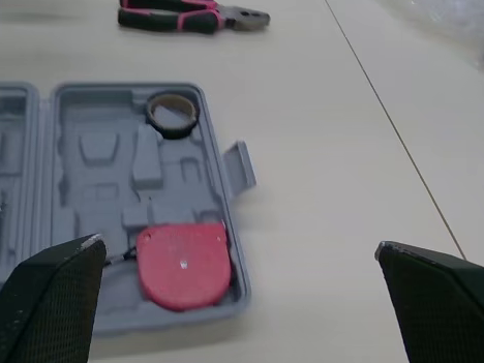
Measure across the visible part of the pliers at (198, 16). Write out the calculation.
Physical size ~ 14.8 cm
Opposite edges: (120, 7), (267, 24)
Size in pixels = sqrt((267 - 120)**2 + (24 - 7)**2) = 148 px
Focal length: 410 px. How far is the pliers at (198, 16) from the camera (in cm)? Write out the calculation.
Distance = focal length * physical size / size in pixels = 410 * 14.8 / 148 = 41.0 cm
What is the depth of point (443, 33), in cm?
45.1
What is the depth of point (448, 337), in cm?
7.4
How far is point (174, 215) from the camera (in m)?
0.266
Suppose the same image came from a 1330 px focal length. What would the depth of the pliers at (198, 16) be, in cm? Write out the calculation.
Distance = focal length * physical size / size in pixels = 1330 * 14.8 / 148 = 133.0 cm
